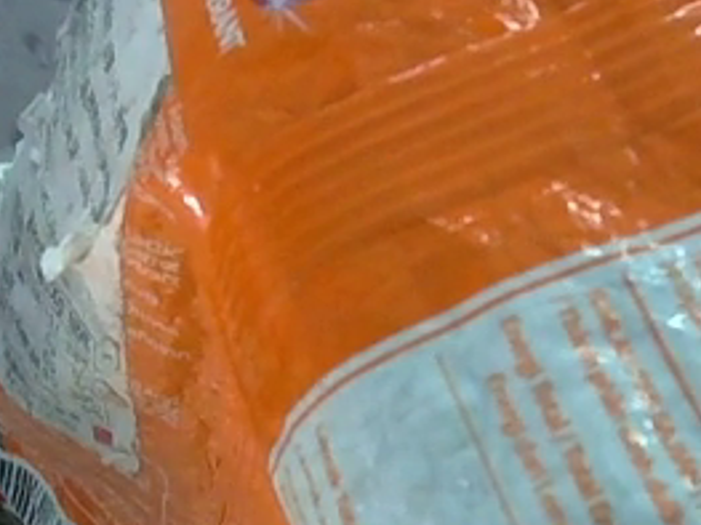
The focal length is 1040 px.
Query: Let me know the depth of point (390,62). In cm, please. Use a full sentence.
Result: Looking through the camera, point (390,62) is about 6.4 cm away.
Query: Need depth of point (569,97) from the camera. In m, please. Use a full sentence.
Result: Looking through the camera, point (569,97) is about 0.060 m away.
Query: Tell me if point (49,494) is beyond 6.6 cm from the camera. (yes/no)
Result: Yes.
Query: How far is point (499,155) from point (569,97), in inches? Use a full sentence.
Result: The real-world distance between point (499,155) and point (569,97) is approximately 0.2 in.
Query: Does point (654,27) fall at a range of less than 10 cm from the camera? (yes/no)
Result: Yes.
